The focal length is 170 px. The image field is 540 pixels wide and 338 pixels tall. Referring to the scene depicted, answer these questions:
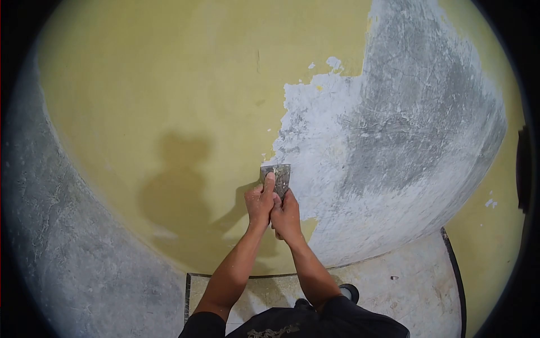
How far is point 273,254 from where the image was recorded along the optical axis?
107.7 centimetres

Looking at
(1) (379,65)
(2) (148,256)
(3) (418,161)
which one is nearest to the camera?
(1) (379,65)

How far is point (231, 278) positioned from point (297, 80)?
42.6 cm

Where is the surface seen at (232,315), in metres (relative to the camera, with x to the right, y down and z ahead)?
(-0.269, 1.167, 0.998)

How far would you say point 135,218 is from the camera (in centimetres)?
60.3

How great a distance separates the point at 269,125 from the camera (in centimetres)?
33.3

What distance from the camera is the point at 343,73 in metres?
0.255

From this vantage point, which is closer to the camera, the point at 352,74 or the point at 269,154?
the point at 352,74

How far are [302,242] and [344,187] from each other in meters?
0.230

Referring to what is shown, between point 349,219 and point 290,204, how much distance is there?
40.4 centimetres

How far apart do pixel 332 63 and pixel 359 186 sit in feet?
1.244

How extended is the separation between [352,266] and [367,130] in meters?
1.462

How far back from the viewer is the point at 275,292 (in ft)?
3.880

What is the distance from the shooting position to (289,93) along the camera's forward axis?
11.35 inches

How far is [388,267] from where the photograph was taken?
117.3 centimetres

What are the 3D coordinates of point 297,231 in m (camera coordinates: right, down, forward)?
(0.068, 0.135, 0.358)

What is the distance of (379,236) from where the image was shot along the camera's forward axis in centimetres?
84.2

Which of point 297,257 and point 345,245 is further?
point 345,245

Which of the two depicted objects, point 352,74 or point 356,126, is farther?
point 356,126

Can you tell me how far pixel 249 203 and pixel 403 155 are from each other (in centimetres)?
46.8

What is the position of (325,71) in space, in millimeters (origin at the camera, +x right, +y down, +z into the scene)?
(104, -171, 255)

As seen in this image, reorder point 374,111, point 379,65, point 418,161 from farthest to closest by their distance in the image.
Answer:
point 418,161 → point 374,111 → point 379,65

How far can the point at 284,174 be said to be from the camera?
1.331ft
